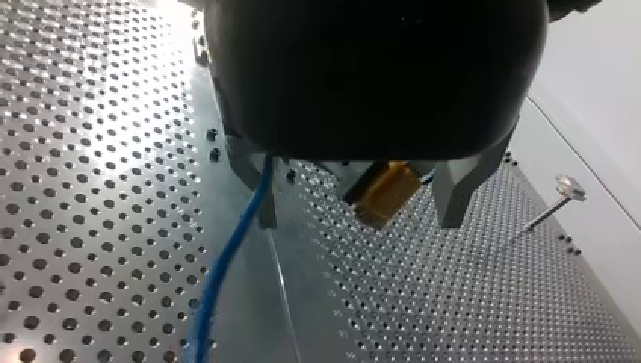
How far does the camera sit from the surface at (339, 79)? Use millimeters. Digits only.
76

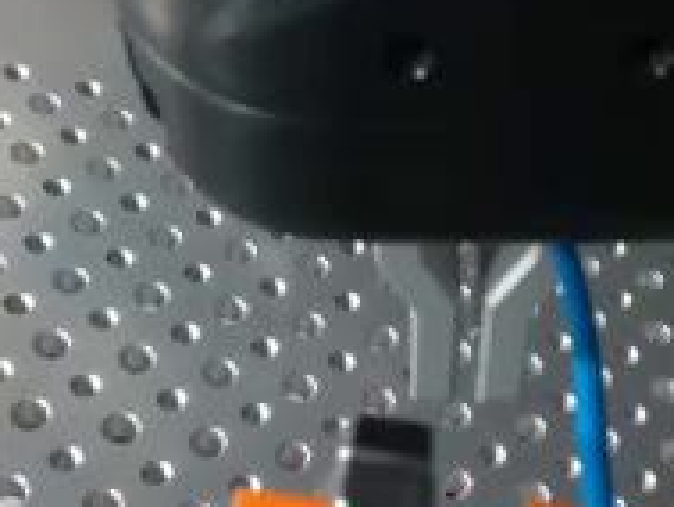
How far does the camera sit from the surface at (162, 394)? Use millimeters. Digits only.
258

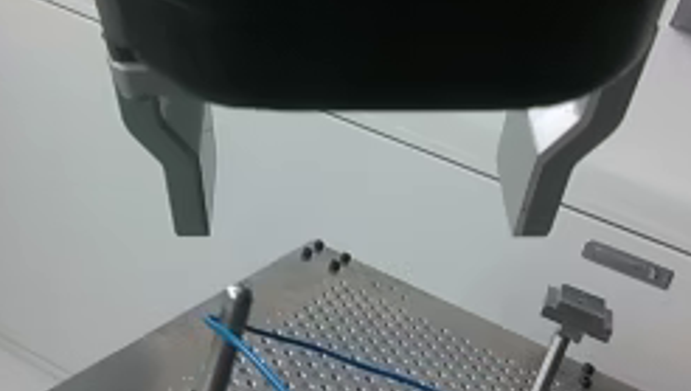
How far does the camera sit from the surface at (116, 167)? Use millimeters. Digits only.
1472

